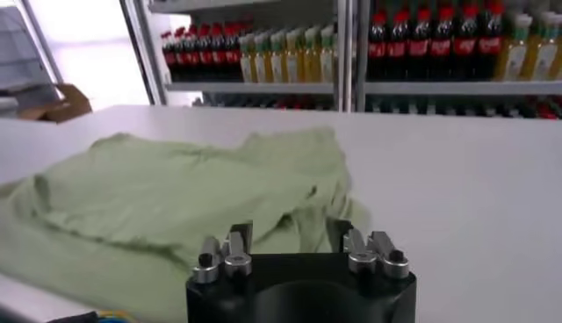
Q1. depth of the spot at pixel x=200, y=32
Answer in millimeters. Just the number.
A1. 1353

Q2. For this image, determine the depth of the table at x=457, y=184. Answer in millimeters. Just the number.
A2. 398

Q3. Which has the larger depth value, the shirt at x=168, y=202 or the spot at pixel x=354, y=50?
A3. spot at pixel x=354, y=50

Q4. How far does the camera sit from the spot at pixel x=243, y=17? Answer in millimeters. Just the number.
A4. 1486

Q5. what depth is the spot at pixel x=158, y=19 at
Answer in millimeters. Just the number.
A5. 2045

